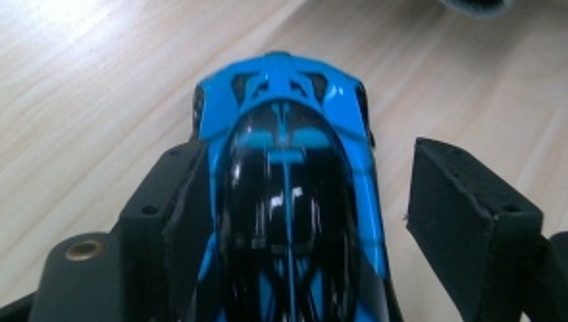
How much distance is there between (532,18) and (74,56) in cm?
23.4

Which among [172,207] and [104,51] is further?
[104,51]

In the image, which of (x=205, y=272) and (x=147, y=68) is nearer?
(x=205, y=272)

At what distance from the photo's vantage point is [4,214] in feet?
0.515

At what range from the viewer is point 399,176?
6.77 inches

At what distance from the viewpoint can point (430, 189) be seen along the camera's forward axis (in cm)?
8.7

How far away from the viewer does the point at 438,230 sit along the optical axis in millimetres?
85

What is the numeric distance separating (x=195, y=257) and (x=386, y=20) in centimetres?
17.5

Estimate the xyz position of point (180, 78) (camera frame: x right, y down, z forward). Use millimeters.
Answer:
(-49, -39, 191)

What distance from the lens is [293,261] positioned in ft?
0.336

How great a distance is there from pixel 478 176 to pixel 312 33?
0.147 m

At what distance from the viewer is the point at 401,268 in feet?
0.507

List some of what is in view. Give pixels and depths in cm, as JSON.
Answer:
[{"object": "blue toy car", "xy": [287, 232], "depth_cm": 10.6}]

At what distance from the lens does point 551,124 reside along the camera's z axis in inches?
7.39

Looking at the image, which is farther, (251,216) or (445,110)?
(445,110)

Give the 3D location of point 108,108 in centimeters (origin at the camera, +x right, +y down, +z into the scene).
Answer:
(-7.8, -2.3, 18.2)

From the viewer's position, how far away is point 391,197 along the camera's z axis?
0.168 metres

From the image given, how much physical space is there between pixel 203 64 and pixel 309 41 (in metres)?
0.054
